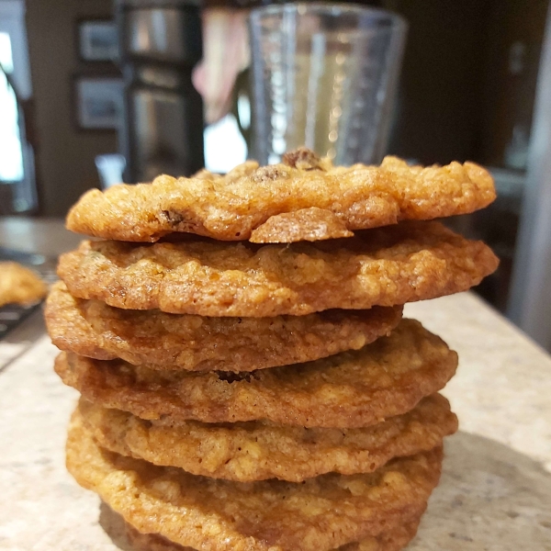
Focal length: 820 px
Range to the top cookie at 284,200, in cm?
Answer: About 14.6cm
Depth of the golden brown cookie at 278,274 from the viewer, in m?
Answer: About 0.145m
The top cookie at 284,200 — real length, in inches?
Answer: About 3.1in
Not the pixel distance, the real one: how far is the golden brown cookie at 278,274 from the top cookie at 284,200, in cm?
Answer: About 1.3cm
